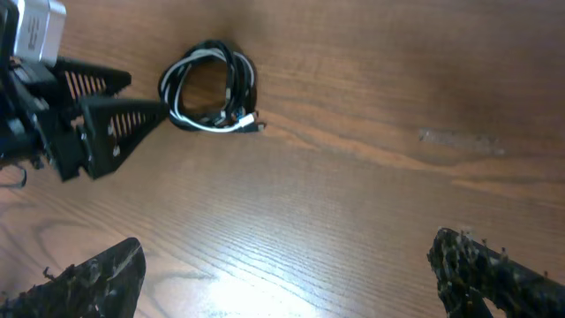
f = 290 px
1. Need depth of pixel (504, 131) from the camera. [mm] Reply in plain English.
I'd estimate 288 millimeters.
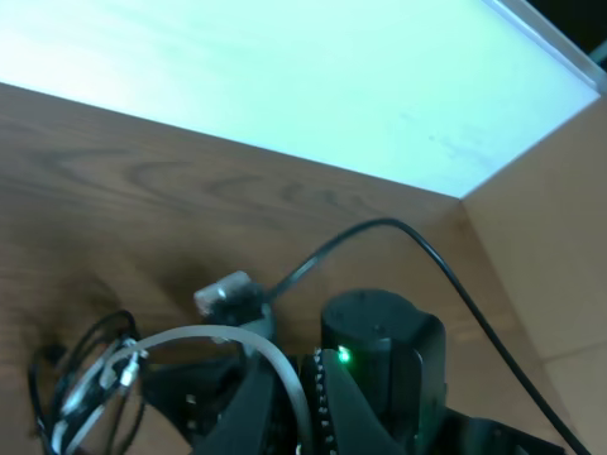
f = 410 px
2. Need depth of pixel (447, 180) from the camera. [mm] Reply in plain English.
I'd estimate 943 millimeters.
